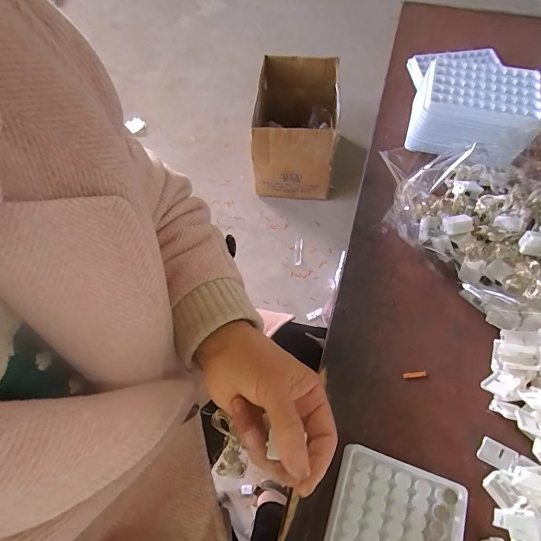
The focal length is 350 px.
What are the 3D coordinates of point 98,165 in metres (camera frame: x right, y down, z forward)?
(-0.111, -0.068, 0.226)

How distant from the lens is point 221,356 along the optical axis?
0.27 meters

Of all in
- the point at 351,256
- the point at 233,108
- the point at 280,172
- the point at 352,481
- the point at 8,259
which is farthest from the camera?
the point at 233,108

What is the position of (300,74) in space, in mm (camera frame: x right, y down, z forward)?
(108, -715, 1277)

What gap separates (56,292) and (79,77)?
0.442 ft

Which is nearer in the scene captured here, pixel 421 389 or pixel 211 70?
pixel 421 389

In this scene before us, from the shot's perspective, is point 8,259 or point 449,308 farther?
point 449,308

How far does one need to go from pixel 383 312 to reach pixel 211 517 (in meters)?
0.27

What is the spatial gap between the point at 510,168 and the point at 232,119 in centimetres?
131.4

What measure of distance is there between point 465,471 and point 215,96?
165.1cm

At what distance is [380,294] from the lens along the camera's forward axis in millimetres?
378

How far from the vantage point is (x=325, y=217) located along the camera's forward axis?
127.8 centimetres

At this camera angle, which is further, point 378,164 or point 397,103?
point 397,103

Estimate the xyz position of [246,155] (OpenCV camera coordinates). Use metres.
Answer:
(-0.096, -0.464, 1.407)

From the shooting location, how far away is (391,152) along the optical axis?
1.513ft

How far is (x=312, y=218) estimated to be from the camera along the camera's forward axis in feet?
4.21

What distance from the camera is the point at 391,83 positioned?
0.55m

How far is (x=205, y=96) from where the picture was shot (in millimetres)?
1591

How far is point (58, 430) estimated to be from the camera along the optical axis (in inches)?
7.08

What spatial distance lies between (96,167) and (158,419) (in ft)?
0.56

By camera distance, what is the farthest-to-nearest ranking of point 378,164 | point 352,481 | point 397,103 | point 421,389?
point 397,103 → point 378,164 → point 421,389 → point 352,481

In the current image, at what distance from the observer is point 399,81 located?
0.55 m

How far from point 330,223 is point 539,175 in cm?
90.2
